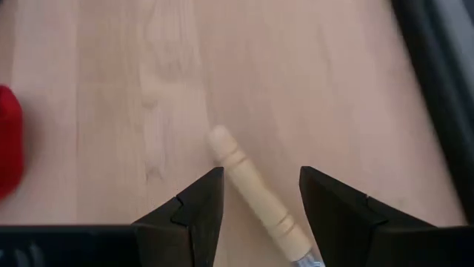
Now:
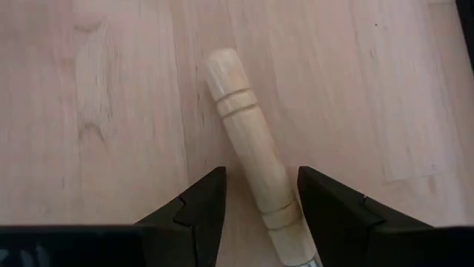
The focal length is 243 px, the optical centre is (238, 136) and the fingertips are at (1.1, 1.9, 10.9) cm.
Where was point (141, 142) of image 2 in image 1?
[186, 182]
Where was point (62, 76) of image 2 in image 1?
[135, 137]
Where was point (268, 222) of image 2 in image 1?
[272, 233]
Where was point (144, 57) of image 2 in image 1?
[187, 125]
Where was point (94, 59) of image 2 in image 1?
[154, 126]
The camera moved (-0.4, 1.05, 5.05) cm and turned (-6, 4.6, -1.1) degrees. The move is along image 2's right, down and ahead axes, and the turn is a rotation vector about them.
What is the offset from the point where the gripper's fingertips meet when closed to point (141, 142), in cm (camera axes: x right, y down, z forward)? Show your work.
Match in image 1: (186, 182)
Lens distortion: small
Without the rotation = (186, 182) rotated by (6, -4.6, 1.1) degrees = (165, 156)
Shift in x = 165 - 141 = 24 px
Pixels from centre = 165 - 238 = -73 px
Depth = (focal length · move right - pixels from centre · move ahead) / shift = (243 · (-0.4) - (-73) · 5.05) / 24 = (-97.2 - (-368.65)) / 24 = 271.45 / 24 = 11.3 cm
Right of the camera = (x - centre x) · depth / focal length = (141 - 238) · 11.3 / 243 = -4.5 cm
Down from the camera = (y - centre y) · depth / focal length = (142 - 136) · 11.3 / 243 = 0.3 cm
Offset = (right, down, depth) - fingertips = (-4.5, 0.3, 11.3) - (1.1, 1.9, 10.9) = (-5.6, -1.6, 0.4) cm
If I closed now, would that point be between the fingertips? no
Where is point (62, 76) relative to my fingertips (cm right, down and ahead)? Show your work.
Match in image 1: (135, 137)
Lens distortion: small
Without the rotation = (135, 137) rotated by (6, -4.6, 1.1) degrees = (111, 109)
Shift in x = 111 - 62 = 49 px
Pixels from centre = 111 - 238 = -127 px
Depth = (focal length · move right - pixels from centre · move ahead) / shift = (243 · (-0.4) - (-127) · 5.05) / 49 = (-97.2 - (-641.35)) / 49 = 544.15 / 49 = 11.1 cm
Right of the camera ≈ -8.2 cm
Down from the camera ≈ -2.8 cm
Offset = (right, down, depth) - fingertips = (-8.2, -2.8, 11.1) - (1.1, 1.9, 10.9) = (-9.3, -4.7, 0.2) cm
If I closed now, would that point be between the fingertips? no
